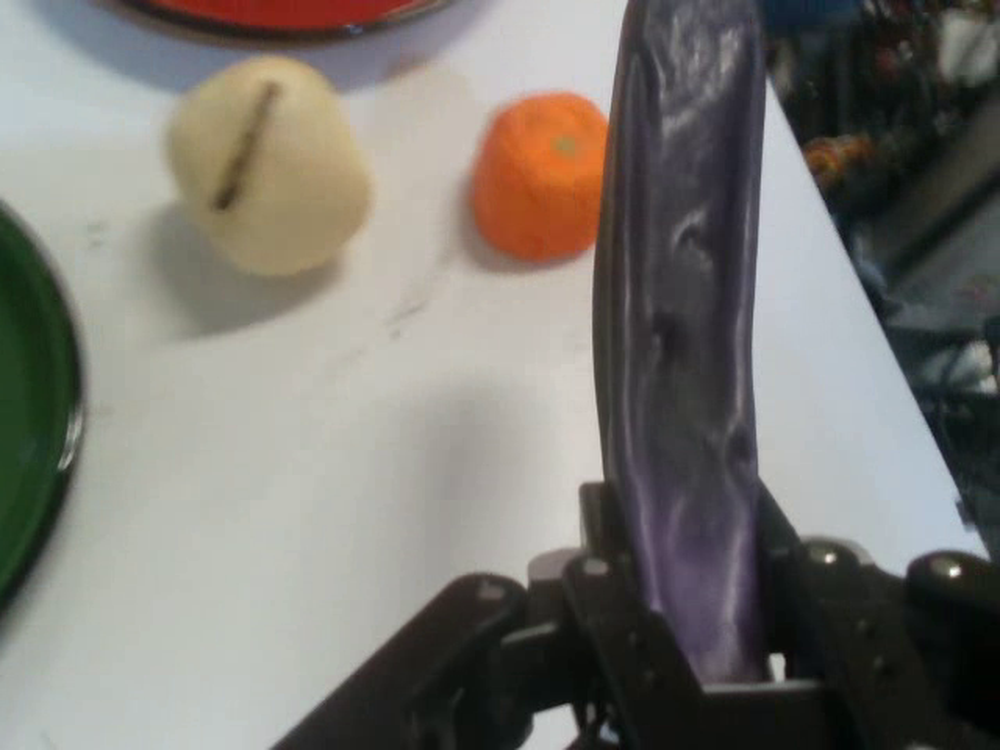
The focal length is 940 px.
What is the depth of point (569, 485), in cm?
36.8
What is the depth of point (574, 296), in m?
0.398
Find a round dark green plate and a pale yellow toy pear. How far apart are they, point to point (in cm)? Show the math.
Round dark green plate: at (36, 424), depth ≈ 33.3 cm
Pale yellow toy pear: at (269, 164), depth ≈ 31.5 cm
Offset in the image plane ≈ 12.2 cm
Depth offset = 33.3 - 31.5 = 1.8 cm
Distance = √(offset in the image plane² + depth offset²) = √(12.2² + 1.8²) = 12.3 cm
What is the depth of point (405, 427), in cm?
36.7
